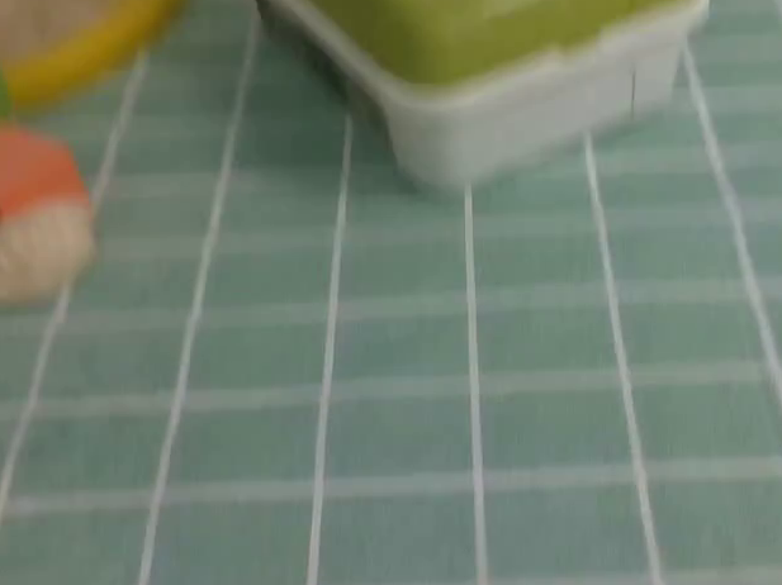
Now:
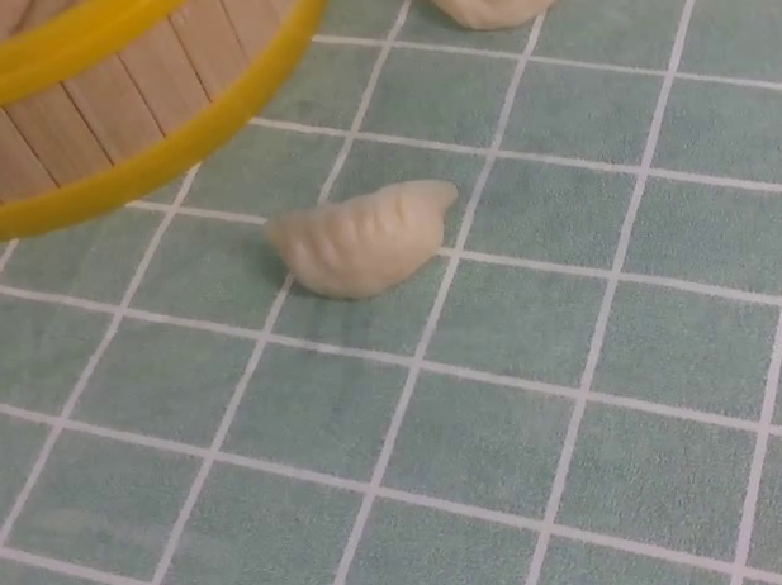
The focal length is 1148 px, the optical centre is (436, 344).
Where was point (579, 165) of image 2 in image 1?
[118, 406]
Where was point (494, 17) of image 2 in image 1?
[17, 294]
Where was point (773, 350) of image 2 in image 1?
[311, 532]
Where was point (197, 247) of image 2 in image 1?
out of view
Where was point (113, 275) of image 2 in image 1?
out of view
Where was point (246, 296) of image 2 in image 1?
out of view
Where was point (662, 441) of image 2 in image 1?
out of view
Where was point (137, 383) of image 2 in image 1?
out of view
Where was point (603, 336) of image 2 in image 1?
[154, 553]
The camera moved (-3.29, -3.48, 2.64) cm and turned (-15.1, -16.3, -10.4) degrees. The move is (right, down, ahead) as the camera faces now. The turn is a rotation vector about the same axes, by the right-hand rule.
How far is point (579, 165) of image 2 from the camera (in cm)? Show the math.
Match in image 1: (118, 406)
Lens distortion: small
With the camera's turn undone = (118, 406) rotated by (15.1, 16.3, 10.4) degrees = (471, 74)
Parallax in x = 471 - 579 = -108 px
Pixels from centre = 471 - 436 = 35 px
Depth = (focal length · move right - pixels from centre · move ahead) / parallax = (1148 · (-3.29) - 35 · 2.64) / (-108) = (-3776.92 - 92.4) / (-108) = -3869.32 / (-108) = 35.8 cm
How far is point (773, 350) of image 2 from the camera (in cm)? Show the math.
Match in image 1: (311, 532)
Lens distortion: small
With the camera's turn undone = (311, 532) rotated by (15.1, 16.3, 10.4) degrees = (636, 232)
Parallax in x = 636 - 773 = -137 px
Pixels from centre = 636 - 436 = 200 px
Depth = (focal length · move right - pixels from centre · move ahead) / parallax = (1148 · (-3.29) - 200 · 2.64) / (-137) = (-3776.92 - 528) / (-137) = -4304.92 / (-137) = 31.4 cm
